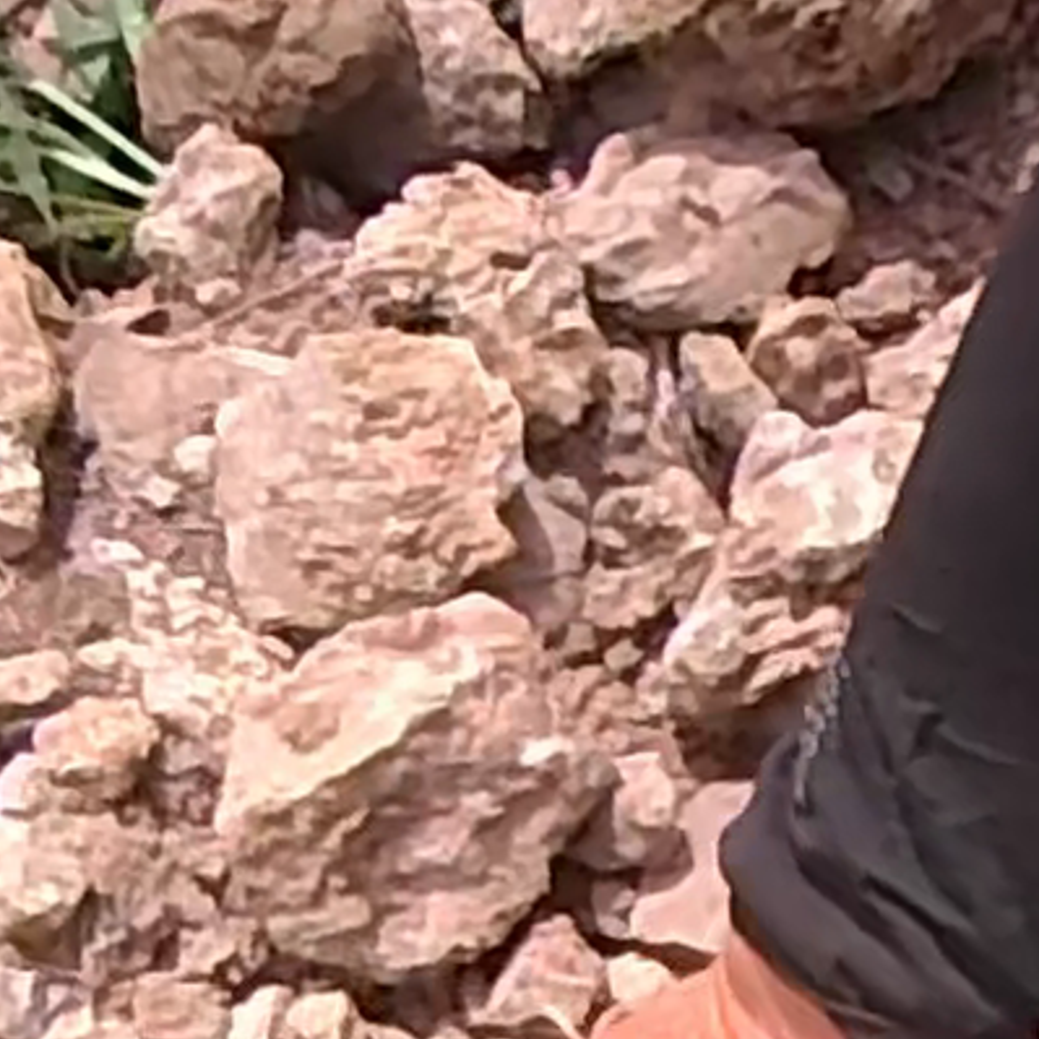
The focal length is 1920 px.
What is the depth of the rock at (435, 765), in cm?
51.4
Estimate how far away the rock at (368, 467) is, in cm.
56.0
